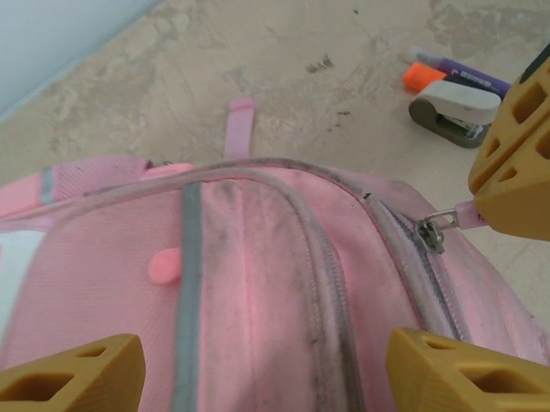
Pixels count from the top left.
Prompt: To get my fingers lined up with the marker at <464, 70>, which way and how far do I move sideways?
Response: right 18.4 cm

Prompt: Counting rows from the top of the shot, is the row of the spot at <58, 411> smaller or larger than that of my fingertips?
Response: larger

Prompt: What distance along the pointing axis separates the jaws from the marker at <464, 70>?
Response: approximately 29.1 cm

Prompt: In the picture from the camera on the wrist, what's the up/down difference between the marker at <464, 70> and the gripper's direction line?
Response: up 5.0 cm

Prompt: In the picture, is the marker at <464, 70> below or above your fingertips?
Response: above

